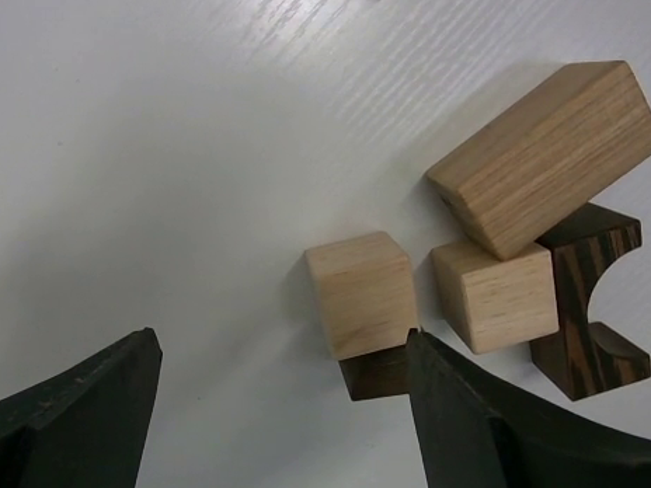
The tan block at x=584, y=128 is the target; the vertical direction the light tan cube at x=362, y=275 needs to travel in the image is up.
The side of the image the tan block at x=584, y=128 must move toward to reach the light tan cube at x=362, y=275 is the left.
